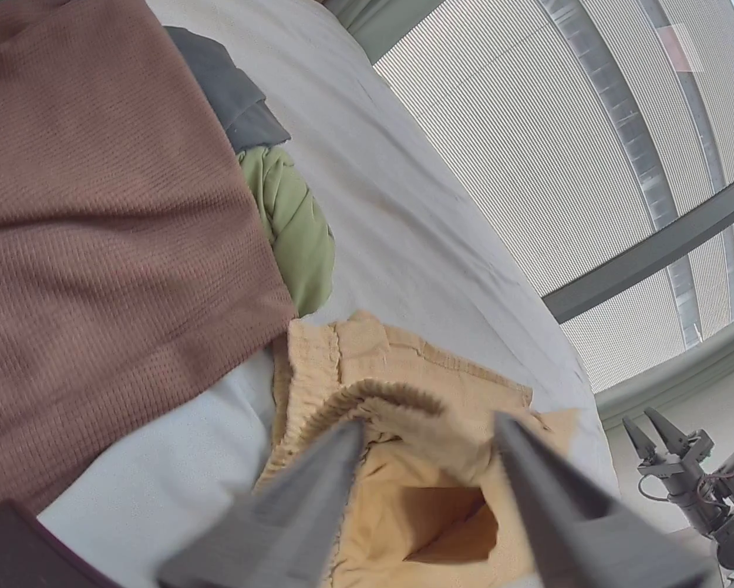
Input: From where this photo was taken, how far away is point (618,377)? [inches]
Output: 53.6
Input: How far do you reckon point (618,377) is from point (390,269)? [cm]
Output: 180.3
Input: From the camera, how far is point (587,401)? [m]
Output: 0.994
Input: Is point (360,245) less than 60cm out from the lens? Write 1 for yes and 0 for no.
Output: 1
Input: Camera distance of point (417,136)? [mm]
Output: 816
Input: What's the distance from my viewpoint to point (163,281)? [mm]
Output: 125
